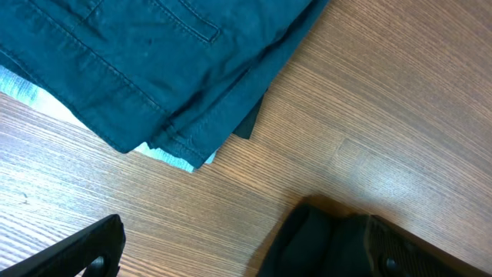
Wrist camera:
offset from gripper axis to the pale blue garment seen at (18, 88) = 18.4cm left, then 2.2cm up.
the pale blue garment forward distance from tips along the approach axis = 12.5cm.
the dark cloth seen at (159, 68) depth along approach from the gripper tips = 9.4cm.
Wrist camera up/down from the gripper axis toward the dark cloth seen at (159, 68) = Up.
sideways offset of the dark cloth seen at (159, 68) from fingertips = 5.6cm left.
